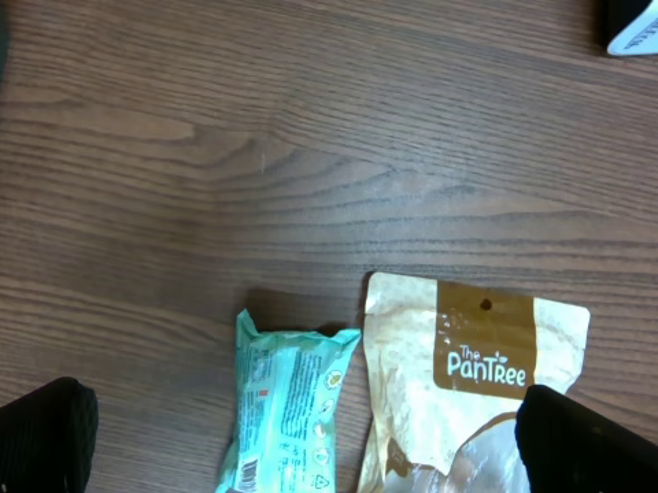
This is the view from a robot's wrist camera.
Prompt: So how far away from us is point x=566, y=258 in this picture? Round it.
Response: Around 31 cm.

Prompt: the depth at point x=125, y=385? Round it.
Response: I'd estimate 29 cm.

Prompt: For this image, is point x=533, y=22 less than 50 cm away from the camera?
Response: Yes.

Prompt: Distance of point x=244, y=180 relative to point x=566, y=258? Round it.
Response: It comes to 22 cm.

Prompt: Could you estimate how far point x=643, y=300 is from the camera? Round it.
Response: Maybe 31 cm.

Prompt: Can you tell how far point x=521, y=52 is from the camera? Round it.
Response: That's 30 cm.

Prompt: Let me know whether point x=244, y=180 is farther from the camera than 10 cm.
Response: Yes.

